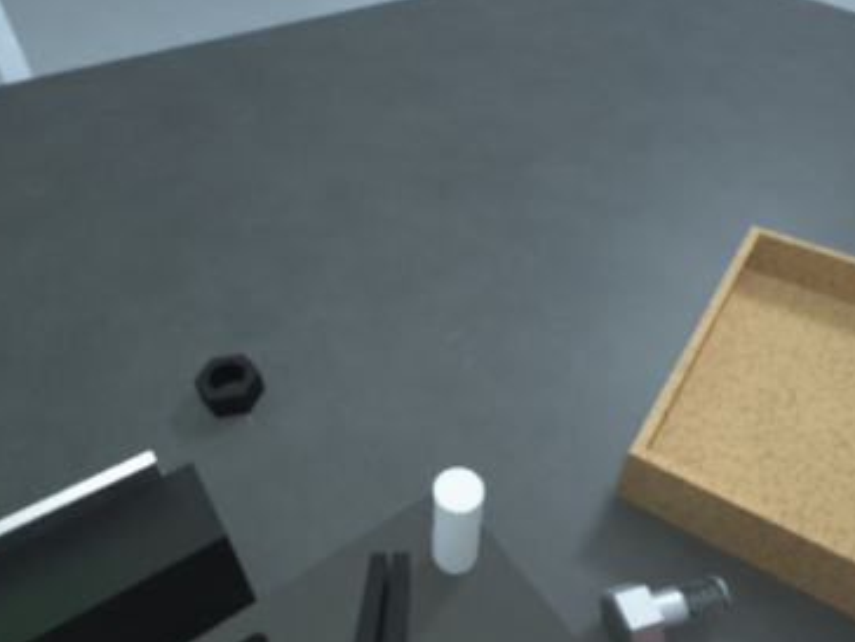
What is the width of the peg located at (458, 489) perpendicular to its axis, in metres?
0.017

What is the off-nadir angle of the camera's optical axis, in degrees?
47

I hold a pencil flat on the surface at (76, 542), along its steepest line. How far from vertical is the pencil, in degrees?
90

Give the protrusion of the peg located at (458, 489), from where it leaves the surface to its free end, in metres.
0.046

